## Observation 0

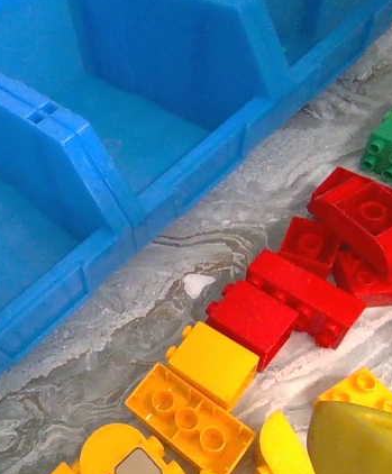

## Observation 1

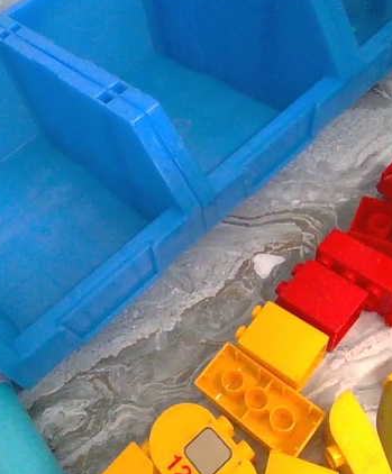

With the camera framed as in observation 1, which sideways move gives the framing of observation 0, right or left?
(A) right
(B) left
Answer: (A)
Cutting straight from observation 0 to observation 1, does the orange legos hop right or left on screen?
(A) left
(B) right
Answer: (B)
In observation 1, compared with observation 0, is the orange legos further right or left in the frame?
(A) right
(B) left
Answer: (A)
